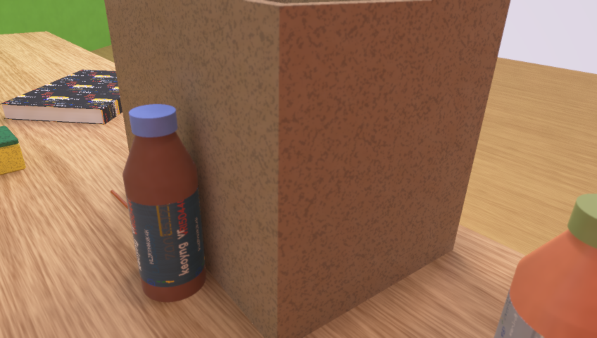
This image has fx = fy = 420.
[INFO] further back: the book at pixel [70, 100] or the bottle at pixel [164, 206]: book
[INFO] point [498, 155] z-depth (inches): 84.0
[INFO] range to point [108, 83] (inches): 31.1
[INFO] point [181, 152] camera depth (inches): 11.5
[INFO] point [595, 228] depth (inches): 7.0
